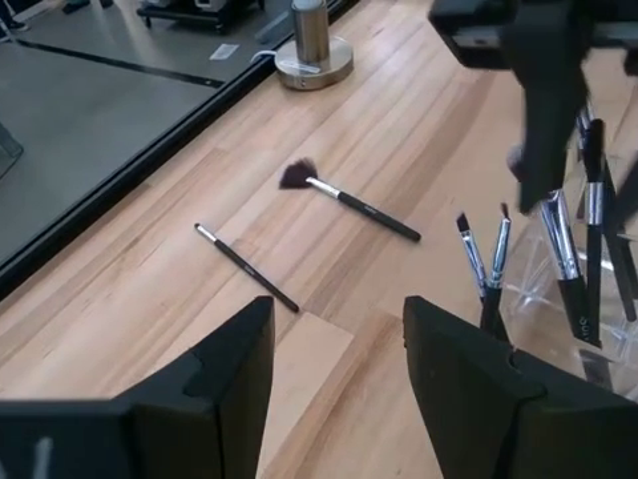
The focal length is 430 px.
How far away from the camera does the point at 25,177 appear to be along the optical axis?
204.2cm

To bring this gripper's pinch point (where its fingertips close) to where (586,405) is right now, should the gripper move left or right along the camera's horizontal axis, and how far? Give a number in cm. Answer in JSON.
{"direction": "right", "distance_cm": 3.0}

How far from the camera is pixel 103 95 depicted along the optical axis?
2.506 m

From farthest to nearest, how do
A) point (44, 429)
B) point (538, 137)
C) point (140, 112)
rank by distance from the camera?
point (140, 112) → point (538, 137) → point (44, 429)

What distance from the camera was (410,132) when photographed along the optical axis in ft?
1.401

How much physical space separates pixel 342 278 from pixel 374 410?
0.101 meters

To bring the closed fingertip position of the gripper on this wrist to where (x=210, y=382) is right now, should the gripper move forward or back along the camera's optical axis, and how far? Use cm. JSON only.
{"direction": "back", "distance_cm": 4.7}

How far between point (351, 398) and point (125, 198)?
31.4cm

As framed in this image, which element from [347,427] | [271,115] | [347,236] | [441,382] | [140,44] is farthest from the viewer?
[140,44]

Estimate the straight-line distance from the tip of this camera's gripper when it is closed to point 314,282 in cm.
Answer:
21.7

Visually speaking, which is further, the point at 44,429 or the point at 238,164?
the point at 238,164

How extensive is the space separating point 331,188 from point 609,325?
0.227 metres

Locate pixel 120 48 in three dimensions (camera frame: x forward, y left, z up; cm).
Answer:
(294.4, 139.1, 133.2)

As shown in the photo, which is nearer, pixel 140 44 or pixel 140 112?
pixel 140 112

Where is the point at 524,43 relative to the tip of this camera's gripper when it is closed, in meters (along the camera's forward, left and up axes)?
(0.077, -0.082, 0.104)

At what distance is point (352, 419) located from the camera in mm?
254

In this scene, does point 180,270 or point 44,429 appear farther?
point 180,270

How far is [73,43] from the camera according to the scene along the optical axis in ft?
10.523

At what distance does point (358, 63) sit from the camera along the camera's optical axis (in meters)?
0.538

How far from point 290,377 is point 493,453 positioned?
0.224 meters

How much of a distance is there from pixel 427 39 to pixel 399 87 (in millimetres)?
112

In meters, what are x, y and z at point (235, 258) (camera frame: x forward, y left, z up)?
(0.354, 0.069, -0.016)

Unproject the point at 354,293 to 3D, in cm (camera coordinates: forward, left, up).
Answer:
(31.4, -2.5, -3.9)

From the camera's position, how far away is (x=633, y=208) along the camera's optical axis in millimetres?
177

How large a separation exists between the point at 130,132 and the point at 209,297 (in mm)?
2110

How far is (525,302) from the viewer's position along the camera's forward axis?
0.939 feet

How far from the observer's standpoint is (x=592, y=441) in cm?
4.8
